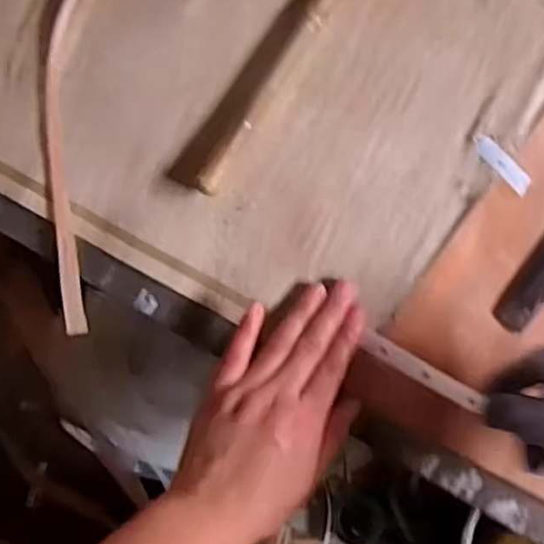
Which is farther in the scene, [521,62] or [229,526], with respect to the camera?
[521,62]

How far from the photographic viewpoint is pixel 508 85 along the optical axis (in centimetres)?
44.6

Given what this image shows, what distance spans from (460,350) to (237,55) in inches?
9.90

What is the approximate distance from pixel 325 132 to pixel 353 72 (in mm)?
45

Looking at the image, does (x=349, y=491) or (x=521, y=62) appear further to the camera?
(x=349, y=491)

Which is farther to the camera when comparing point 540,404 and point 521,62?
point 521,62

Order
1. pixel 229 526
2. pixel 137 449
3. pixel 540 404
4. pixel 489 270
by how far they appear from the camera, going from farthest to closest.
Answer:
pixel 137 449
pixel 489 270
pixel 229 526
pixel 540 404

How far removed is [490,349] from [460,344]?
0.019 metres

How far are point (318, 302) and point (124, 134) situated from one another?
0.572 feet

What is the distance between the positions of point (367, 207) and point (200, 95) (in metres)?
0.138

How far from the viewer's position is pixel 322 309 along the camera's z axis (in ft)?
1.445

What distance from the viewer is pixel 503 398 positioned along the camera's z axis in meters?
0.373

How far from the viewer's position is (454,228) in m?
0.441

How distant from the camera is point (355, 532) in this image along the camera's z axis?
602 mm

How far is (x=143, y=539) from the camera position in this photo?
14.73 inches

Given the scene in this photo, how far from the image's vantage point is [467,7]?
45.6cm

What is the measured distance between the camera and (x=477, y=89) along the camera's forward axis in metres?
0.448

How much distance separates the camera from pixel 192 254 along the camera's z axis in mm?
462

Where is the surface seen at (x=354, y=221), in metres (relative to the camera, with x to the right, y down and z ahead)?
(0.055, -0.034, 0.451)

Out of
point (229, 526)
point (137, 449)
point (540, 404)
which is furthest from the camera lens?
point (137, 449)

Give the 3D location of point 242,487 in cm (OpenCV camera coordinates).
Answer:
(-1.6, 12.2, 39.6)

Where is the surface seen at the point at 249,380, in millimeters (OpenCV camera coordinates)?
(-13, 66, 422)

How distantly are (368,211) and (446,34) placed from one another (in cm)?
13.5
